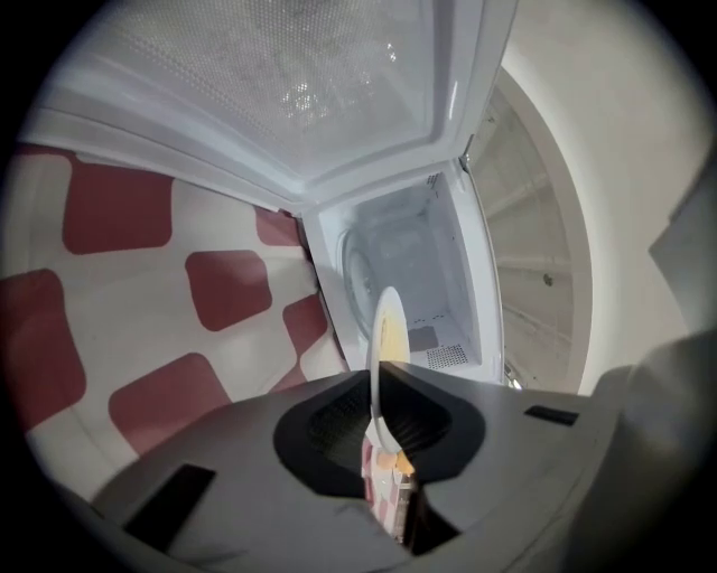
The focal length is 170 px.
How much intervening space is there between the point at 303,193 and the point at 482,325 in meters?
0.28

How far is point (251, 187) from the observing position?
140 millimetres

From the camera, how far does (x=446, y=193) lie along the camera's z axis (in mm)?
194

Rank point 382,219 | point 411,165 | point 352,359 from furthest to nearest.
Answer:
point 382,219, point 352,359, point 411,165

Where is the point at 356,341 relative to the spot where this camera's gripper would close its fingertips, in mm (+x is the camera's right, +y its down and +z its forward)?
(-22, 38, 149)

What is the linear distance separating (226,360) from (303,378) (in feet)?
0.33

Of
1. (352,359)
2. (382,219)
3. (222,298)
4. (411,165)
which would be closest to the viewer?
(222,298)

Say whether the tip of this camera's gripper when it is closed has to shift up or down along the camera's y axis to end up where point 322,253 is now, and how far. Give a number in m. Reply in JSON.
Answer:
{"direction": "up", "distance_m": 0.097}

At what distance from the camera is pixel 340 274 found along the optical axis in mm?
243

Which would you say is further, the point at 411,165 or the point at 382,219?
the point at 382,219

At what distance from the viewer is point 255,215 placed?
16.9 cm

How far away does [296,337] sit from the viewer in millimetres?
195

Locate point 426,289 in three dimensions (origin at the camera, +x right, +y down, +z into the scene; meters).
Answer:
(0.167, 0.014, 0.453)

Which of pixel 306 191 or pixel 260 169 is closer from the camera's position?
pixel 260 169

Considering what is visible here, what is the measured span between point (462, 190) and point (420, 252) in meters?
0.27

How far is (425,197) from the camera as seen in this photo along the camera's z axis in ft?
1.00

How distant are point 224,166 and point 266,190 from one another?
0.178 ft

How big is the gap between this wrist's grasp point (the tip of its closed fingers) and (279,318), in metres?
0.13

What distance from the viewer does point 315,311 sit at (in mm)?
245

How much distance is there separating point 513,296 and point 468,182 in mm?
4051

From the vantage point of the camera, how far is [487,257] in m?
0.18

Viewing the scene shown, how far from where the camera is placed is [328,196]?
19.8cm

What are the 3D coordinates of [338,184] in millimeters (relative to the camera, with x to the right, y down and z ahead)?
(-31, -117, 180)

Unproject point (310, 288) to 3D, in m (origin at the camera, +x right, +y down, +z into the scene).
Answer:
(-0.083, 0.006, 0.248)

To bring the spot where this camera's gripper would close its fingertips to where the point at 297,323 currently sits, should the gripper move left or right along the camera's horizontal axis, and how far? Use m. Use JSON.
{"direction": "left", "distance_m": 0.095}

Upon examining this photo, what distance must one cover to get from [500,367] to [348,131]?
1.132 ft
